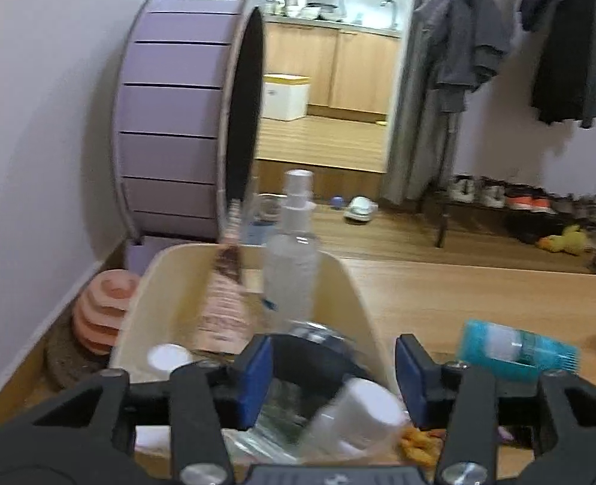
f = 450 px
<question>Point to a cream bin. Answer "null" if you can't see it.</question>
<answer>x=148, y=288</answer>
